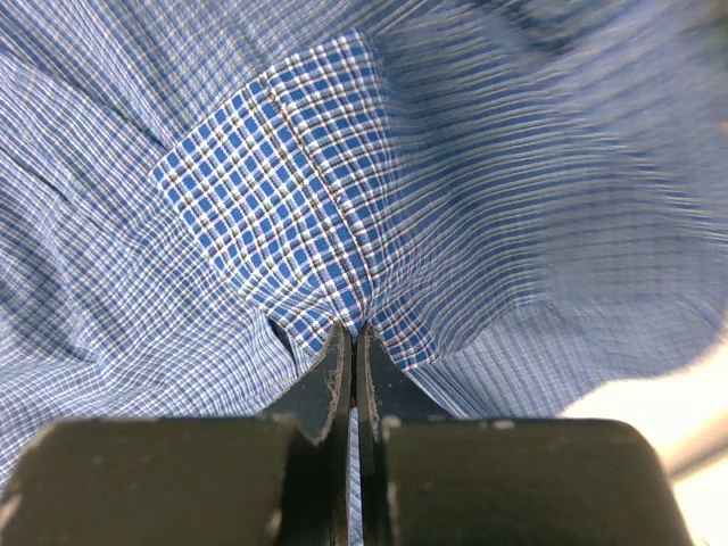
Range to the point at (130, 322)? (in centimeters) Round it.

30 cm.

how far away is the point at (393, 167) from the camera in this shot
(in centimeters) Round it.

16 cm.

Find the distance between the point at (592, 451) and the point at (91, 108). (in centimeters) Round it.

29 cm.

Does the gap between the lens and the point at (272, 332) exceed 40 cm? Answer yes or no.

No.

